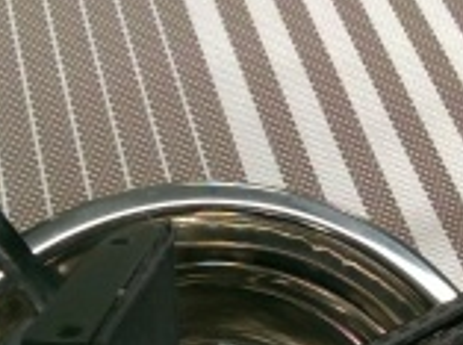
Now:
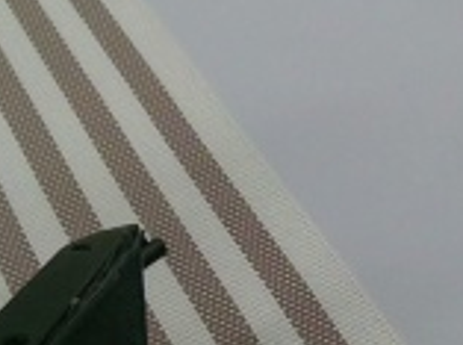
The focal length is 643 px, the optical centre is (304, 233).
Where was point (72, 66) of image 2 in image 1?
out of view
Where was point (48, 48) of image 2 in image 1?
out of view
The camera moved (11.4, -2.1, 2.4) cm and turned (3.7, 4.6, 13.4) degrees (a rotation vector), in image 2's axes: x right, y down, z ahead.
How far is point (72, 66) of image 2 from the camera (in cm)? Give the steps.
Same point in image 1: out of view, so can't triangulate
Depth by eye ~ 24.7 cm
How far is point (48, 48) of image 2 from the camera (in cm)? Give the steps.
Same point in image 1: out of view, so can't triangulate
Depth by eye ~ 25.2 cm
